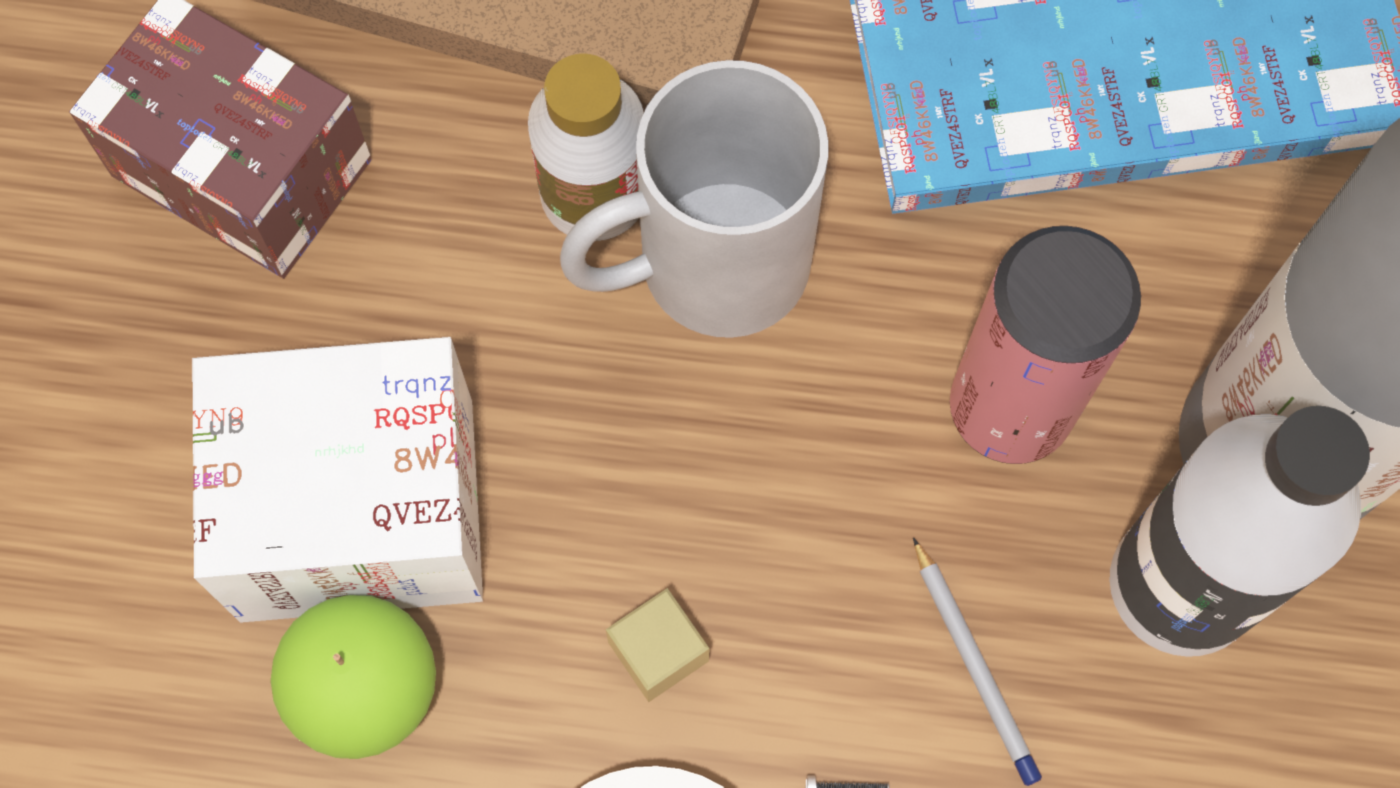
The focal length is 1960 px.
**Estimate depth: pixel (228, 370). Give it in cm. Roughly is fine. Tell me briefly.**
About 75 cm from the camera.

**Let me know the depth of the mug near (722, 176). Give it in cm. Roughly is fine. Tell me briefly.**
It's 85 cm away.

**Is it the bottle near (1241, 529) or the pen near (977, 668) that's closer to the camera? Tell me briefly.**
The bottle.

